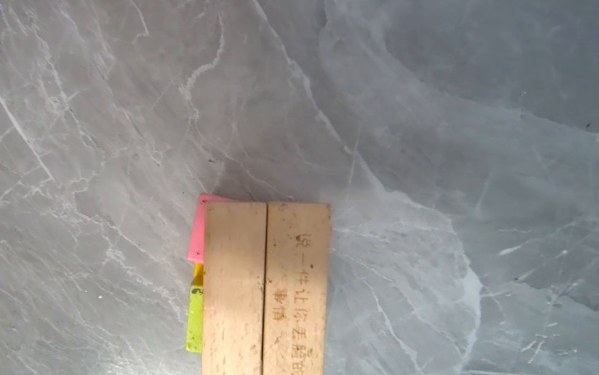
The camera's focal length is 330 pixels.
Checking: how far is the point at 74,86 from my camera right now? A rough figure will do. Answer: 0.16 m
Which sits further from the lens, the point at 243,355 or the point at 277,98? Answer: The point at 277,98
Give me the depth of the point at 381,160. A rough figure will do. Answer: 0.18 m
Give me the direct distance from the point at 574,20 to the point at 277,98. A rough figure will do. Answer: 0.15 m
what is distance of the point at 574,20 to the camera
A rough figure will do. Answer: 0.20 m
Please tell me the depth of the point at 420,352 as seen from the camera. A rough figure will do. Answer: 0.19 m
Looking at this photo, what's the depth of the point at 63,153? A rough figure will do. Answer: 0.16 m
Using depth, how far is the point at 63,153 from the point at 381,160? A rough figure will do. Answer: 0.17 m
